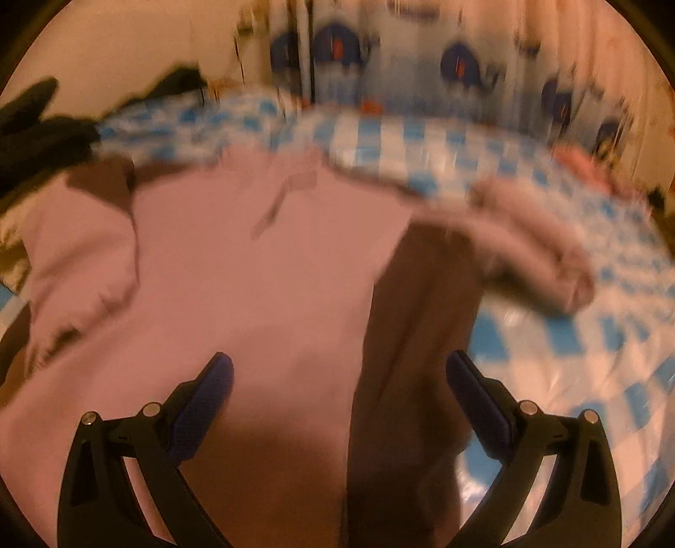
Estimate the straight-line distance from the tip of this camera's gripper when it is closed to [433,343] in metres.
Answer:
0.063

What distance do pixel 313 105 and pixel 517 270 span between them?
0.894m

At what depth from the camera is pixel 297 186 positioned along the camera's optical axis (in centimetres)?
33.7

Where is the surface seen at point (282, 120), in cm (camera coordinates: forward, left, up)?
(62.5, 15.9, 45.8)

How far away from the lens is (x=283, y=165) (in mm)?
381

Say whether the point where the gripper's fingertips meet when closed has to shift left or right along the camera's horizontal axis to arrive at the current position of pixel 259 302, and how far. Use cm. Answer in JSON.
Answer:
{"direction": "left", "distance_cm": 6.1}

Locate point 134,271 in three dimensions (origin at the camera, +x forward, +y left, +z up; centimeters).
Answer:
(18.9, 19.2, 0.9)

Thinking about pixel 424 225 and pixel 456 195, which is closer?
pixel 424 225

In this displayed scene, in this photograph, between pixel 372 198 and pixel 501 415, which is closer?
pixel 501 415

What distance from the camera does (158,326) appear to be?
0.169m

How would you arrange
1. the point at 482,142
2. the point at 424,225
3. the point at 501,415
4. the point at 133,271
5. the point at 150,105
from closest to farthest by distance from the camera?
the point at 501,415, the point at 133,271, the point at 424,225, the point at 150,105, the point at 482,142

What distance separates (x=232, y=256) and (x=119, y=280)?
4.49 inches

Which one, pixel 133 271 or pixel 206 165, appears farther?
pixel 206 165

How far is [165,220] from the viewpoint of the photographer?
10.60 inches

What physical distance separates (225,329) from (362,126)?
0.611m

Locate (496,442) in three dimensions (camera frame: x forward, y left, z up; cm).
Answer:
(6.0, -5.0, -5.2)

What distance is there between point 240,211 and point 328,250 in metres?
0.135

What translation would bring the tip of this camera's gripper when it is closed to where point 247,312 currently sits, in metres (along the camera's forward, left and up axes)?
(0.054, 0.068, 0.014)

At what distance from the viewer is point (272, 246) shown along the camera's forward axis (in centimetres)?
24.0

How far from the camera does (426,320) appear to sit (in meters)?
0.164

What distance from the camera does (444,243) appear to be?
0.221 m

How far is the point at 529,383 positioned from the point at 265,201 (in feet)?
1.146

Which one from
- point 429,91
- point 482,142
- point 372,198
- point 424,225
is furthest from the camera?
point 429,91

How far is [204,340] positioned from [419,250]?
18.9 centimetres

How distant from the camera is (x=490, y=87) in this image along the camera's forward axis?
25.32 inches

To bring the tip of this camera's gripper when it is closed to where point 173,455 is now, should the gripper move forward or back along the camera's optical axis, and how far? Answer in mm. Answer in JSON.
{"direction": "back", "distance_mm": 77}

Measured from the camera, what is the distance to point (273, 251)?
0.234 m
